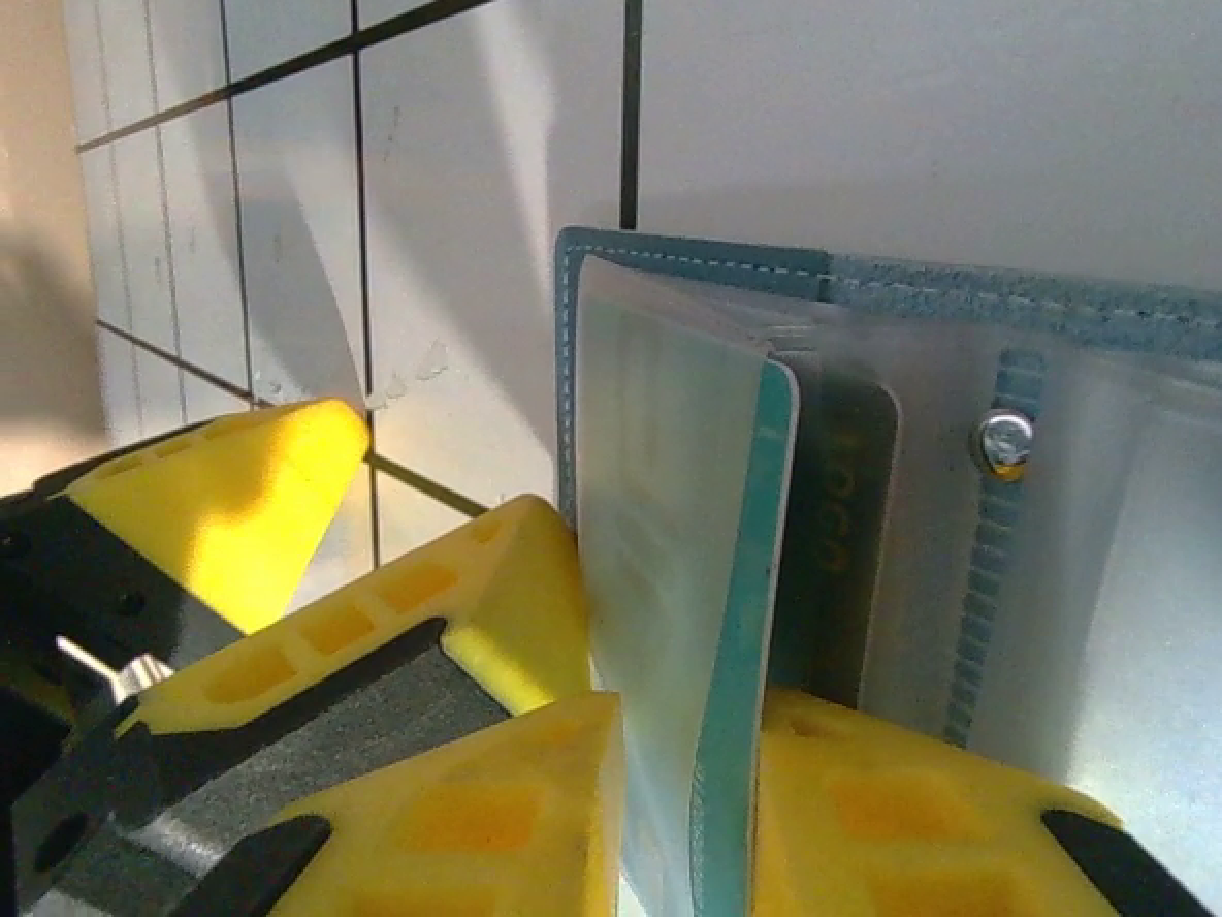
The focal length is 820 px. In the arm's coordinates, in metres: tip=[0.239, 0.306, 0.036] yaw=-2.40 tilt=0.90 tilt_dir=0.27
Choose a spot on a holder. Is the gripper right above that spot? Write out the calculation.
Holder: at (1074, 298)
Going straight down, the gripper lands at: (681, 729)
Error right in the picture ≈ 0.034 m
Error up in the picture ≈ 0.047 m
Picture right, in the arm's axes = (cos(yaw), sin(yaw)) = (cos(-2.40), sin(-2.40)) = (-0.737, -0.675)
Picture up, in the arm's axes = (-sin(yaw), cos(yaw)) = (0.675, -0.737)
Move = error right · picture right + error up · picture up = 0.034 · (-0.737, -0.675) + 0.047 · (0.675, -0.737) = (0.007, -0.058) m
Target = tip + move = (0.239, 0.306) + (0.007, -0.058) = (0.246, 0.248) m
Distance to move = √(0.007² + (-0.058)²) = 0.058 m
Lined up (within 0.02 m)? 0.058 ≥ 0.02, so no
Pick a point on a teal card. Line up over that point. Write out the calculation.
Teal card: at (748, 546)
Going straight down, the gripper lands at: (681, 729)
Error right in the picture ≈ 0.012 m
Error up in the picture ≈ 0.024 m
Picture right, in the arm's axes = (cos(yaw), sin(yaw)) = (cos(-2.40), sin(-2.40)) = (-0.737, -0.675)
Picture up, in the arm's axes = (-sin(yaw), cos(yaw)) = (0.675, -0.737)
Move = error right · picture right + error up · picture up = 0.012 · (-0.737, -0.675) + 0.024 · (0.675, -0.737) = (0.007, -0.026) m
Target = tip + move = (0.239, 0.306) + (0.007, -0.026) = (0.246, 0.280) m
Distance to move = √(0.007² + (-0.026)²) = 0.027 m
Lined up before moving (within 0.02 m)? 0.027 ≥ 0.02, so no
